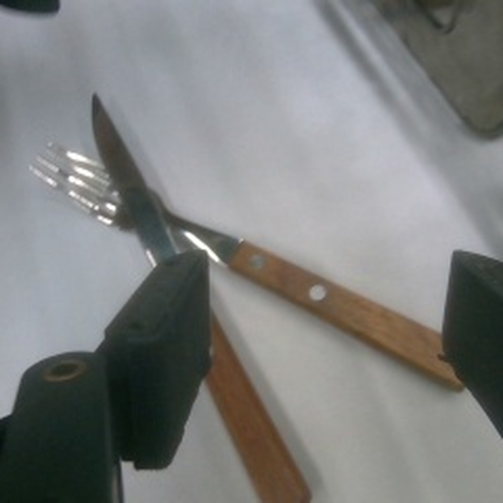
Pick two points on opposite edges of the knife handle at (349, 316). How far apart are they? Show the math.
Actual size ≈ 1.3 cm
Edges: (344, 328), (360, 297)
Apparent size = √((360 − 344)² + (328 − 297)²) = 35 px
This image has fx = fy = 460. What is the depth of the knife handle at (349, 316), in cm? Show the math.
Distance = focal length × actual size ÷ apparent size = 460 × 1.3 ÷ 35 = 17.1 cm
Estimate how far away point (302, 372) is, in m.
0.174
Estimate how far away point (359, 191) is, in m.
0.198
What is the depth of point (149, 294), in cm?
8.1
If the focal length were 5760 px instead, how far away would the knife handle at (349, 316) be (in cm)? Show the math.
Distance = focal length × actual size ÷ apparent size = 5760 × 1.3 ÷ 35 = 213.9 cm
